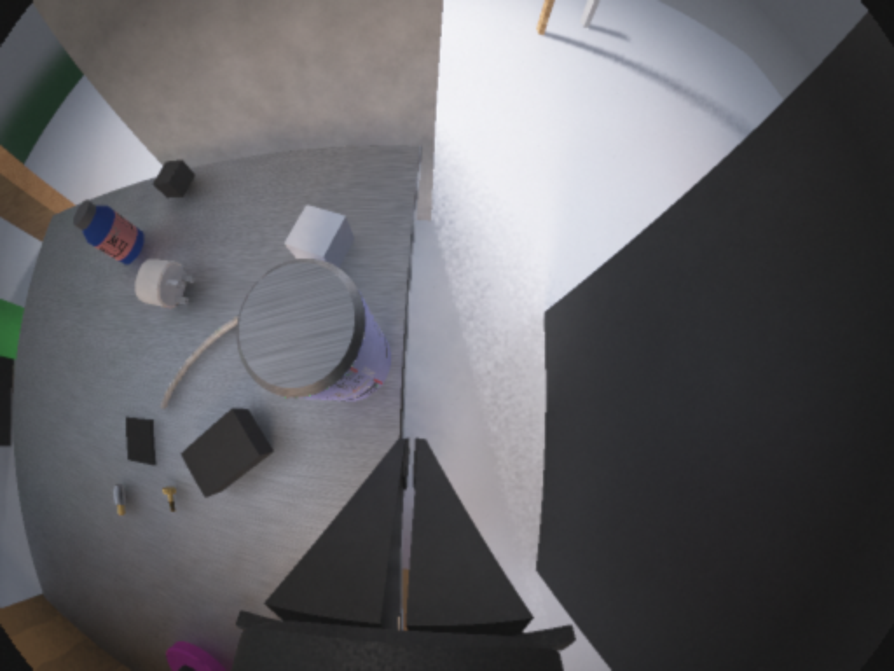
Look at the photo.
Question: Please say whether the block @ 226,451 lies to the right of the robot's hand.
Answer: nope

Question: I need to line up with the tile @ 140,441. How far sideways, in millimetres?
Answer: left: 290 millimetres

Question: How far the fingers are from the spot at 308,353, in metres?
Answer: approx. 0.06 metres

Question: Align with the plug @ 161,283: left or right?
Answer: left

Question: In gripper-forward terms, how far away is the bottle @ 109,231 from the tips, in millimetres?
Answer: approx. 132 millimetres

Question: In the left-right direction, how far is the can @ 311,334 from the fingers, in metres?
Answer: left: 0.04 metres

